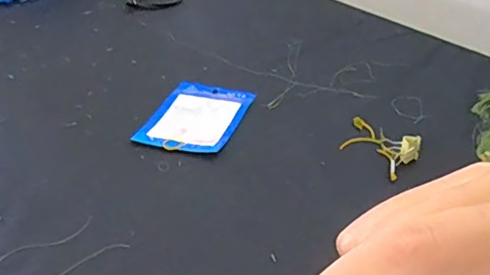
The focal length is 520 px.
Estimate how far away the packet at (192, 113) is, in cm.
58.7
